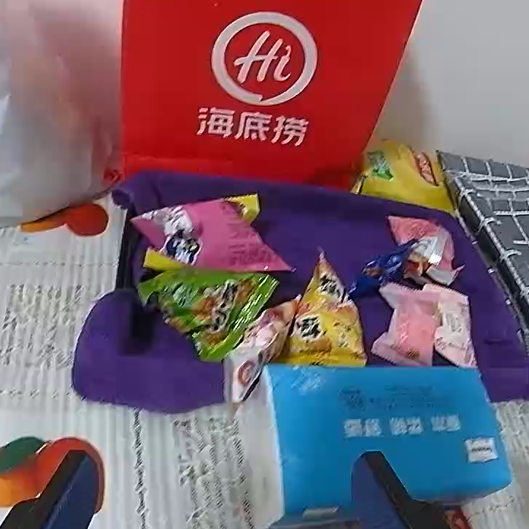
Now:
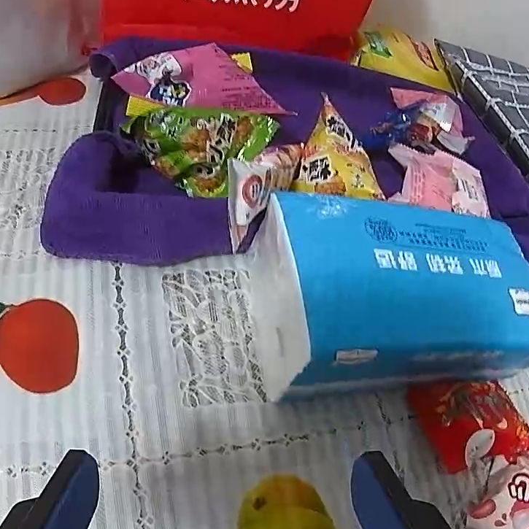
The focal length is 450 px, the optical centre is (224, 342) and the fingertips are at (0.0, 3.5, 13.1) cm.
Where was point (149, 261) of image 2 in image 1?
[162, 410]
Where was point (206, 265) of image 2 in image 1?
[210, 412]
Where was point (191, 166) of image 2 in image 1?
[199, 326]
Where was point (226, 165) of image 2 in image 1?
[230, 325]
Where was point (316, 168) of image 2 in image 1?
[308, 326]
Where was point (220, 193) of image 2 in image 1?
[225, 347]
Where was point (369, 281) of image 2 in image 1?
[337, 449]
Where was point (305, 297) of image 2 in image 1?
[282, 466]
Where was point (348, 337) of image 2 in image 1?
[315, 497]
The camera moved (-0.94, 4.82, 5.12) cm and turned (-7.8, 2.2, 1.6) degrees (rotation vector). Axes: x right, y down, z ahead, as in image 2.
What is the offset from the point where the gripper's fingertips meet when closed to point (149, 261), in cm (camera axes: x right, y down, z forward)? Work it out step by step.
Same point in image 1: (162, 410)
Lens distortion: small
Corrected for the turn = (162, 410) rotated by (7.8, -2.2, -1.6) degrees = (146, 350)
Disparity in y = 350 − 261 = 89 px
Pixels from centre = 350 − 342 = 8 px
Depth = (focal length × move down − pixels from centre × move ahead) ÷ disparity = (450 × 4.82 − 8 × 5.12) ÷ 89 = (2169 − 40.96) ÷ 89 = 2128.04 ÷ 89 = 23.9 cm
Right of the camera ≈ -4.1 cm
Down from the camera ≈ -4.4 cm
From the fingertips = (right, down, depth) − fingertips = (-4.1, -4.4, 23.9) − (0.0, 3.5, 13.1) = (-4.1, -7.9, 10.8) cm
If I closed now, would that point be between the fingertips? no
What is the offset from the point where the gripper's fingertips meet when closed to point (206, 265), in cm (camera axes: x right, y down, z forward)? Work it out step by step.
Same point in image 1: (210, 412)
Lens distortion: small
Corrected for the turn = (210, 412) rotated by (7.8, -2.2, -1.6) degrees = (194, 351)
Disparity in y = 351 − 265 = 86 px
Pixels from centre = 351 − 342 = 9 px
Depth = (focal length × move down − pixels from centre × move ahead) ÷ disparity = (450 × 4.82 − 9 × 5.12) ÷ 86 = (2169 − 46.08) ÷ 86 = 2122.92 ÷ 86 = 24.7 cm
Right of the camera = (x − centre x) × depth ÷ focal length = (206 − 224) × 24.7 ÷ 450 = -1.0 cm
Down from the camera = (y − centre y) × depth ÷ focal length = (265 − 342) × 24.7 ÷ 450 = -4.2 cm
From the fingertips = (right, down, depth) − fingertips = (-1.0, -4.2, 24.7) − (0.0, 3.5, 13.1) = (-1.0, -7.7, 11.6) cm
If I closed now, would that point be between the fingertips? no
